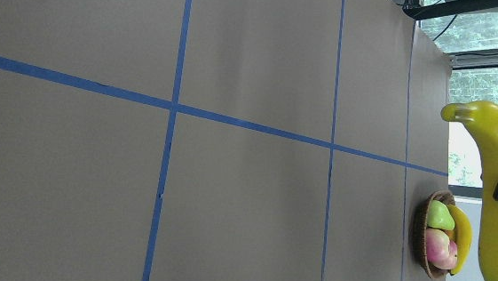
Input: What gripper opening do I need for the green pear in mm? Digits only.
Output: 58
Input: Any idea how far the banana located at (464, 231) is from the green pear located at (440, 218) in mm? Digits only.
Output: 142
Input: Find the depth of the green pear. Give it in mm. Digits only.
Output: 1072
